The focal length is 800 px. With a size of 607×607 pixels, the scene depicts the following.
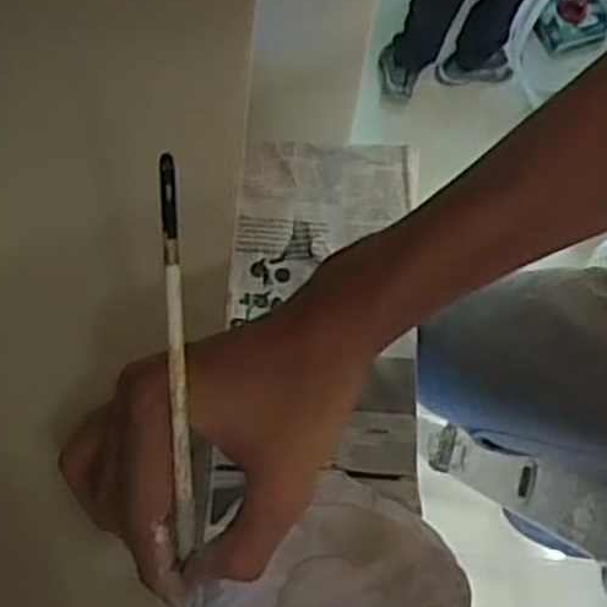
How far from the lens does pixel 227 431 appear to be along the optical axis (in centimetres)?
29.4

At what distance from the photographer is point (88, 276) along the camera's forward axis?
39.3 cm

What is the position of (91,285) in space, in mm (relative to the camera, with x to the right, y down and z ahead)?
(-104, -9, 392)

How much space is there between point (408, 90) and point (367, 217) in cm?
237.1

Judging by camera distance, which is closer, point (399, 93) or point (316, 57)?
point (316, 57)

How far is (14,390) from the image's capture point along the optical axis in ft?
1.258

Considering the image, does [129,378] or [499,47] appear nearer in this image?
[129,378]

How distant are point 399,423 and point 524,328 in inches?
3.82

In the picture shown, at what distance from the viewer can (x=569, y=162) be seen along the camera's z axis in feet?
1.022

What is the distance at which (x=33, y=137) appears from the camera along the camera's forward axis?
421mm

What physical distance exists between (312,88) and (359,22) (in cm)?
8.0

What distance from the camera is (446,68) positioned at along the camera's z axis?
2.714 meters

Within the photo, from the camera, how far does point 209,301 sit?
39.0 centimetres

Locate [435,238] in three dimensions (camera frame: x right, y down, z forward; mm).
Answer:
(52, -26, 322)

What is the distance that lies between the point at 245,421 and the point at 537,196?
0.466ft

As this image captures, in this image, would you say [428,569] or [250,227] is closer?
[428,569]

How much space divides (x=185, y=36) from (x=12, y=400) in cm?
21.9

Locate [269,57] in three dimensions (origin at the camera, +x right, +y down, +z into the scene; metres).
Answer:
(-0.025, -0.180, 0.591)

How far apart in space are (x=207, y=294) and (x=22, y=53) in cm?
18.0

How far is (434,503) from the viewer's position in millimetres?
2194

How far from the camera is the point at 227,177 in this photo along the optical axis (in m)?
0.413

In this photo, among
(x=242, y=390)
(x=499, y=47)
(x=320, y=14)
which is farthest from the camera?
(x=499, y=47)

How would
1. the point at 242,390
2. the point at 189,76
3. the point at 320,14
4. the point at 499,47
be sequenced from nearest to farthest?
1. the point at 242,390
2. the point at 189,76
3. the point at 320,14
4. the point at 499,47
